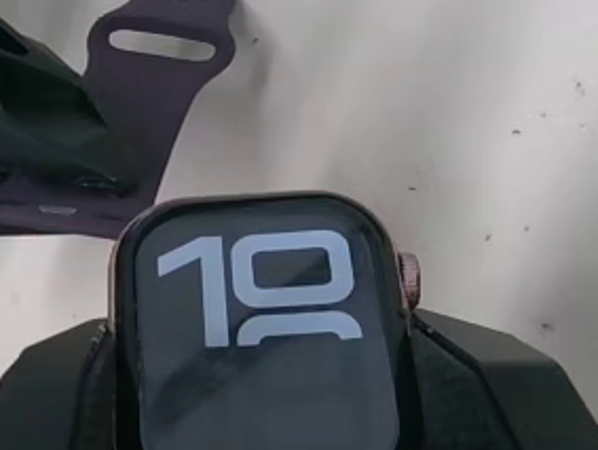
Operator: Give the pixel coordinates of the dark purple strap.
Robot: x=155, y=66
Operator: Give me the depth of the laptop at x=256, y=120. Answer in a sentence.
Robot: There isn't a laptop in this view.
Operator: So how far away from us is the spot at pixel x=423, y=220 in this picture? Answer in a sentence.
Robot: The depth at the spot at pixel x=423, y=220 is 0.149 metres.
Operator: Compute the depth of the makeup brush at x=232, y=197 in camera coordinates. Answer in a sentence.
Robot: I don't see any makeup brush in this image.
